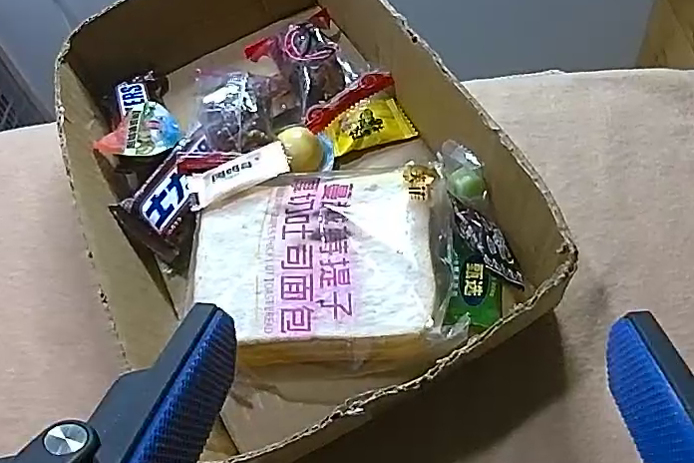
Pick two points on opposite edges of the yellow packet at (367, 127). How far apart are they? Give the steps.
Actual size ≈ 4.0 cm
Opposite edges: (333, 144), (402, 112)
Size in pixels = √((402 - 333)² + (144 - 112)²) = 76 px
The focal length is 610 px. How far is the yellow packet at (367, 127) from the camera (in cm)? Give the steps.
Depth = focal length × actual size / size in pixels = 610 × 4.0 / 76 = 32.1 cm
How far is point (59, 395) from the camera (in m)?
0.248
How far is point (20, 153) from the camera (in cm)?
33.1
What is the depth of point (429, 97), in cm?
28.8
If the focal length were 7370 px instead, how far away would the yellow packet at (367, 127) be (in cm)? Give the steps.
Depth = focal length × actual size / size in pixels = 7370 × 4.0 / 76 = 387.9 cm
